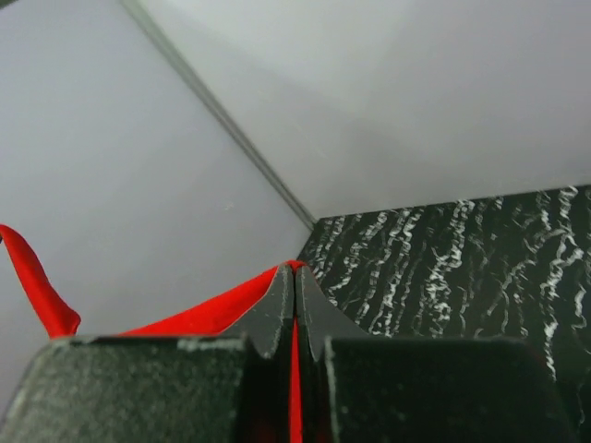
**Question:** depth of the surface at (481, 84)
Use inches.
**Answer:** 26.7in

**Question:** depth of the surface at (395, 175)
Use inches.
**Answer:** 37.6in

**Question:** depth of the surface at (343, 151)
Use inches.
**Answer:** 38.3in

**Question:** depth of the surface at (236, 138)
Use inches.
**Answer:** 43.0in

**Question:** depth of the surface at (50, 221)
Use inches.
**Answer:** 30.4in

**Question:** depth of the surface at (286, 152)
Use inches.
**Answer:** 42.5in

